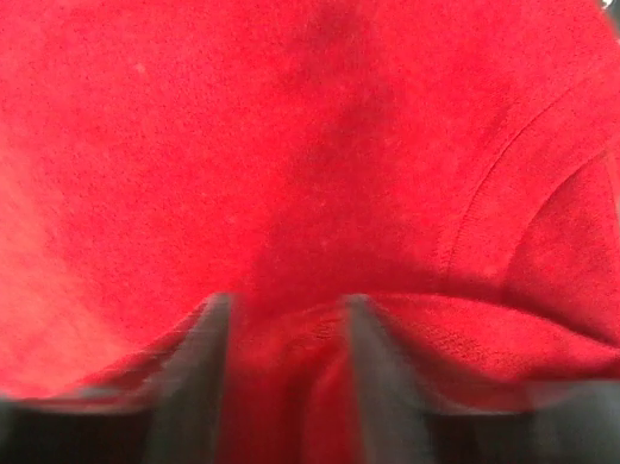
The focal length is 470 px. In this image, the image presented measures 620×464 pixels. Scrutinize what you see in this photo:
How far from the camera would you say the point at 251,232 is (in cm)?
16.9

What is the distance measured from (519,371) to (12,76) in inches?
8.34

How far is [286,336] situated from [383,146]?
0.245ft

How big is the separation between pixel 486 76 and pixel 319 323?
9.8 centimetres

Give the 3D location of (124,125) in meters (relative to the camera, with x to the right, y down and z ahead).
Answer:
(-0.068, -0.039, 0.168)

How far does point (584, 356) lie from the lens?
15.4 centimetres

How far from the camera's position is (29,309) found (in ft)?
0.607

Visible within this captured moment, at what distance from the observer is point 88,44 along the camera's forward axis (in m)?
0.165

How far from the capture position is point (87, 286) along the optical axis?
17.9 centimetres

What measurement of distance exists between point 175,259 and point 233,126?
2.12 inches

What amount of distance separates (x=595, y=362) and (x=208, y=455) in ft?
0.412

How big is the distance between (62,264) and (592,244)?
0.187m

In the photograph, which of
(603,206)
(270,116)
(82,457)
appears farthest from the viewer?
(270,116)

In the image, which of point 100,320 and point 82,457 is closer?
point 82,457

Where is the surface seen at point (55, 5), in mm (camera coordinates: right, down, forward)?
(-91, -81, 163)

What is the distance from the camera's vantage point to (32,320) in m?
0.186

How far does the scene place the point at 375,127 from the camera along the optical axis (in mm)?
158

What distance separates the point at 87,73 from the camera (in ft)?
0.546

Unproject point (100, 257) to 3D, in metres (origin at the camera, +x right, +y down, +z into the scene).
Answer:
(-0.081, 0.010, 0.176)

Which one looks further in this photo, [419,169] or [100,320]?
[100,320]

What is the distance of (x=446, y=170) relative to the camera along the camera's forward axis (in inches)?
6.17

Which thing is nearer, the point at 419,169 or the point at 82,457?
the point at 82,457

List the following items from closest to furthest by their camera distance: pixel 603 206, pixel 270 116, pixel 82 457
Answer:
1. pixel 82 457
2. pixel 603 206
3. pixel 270 116
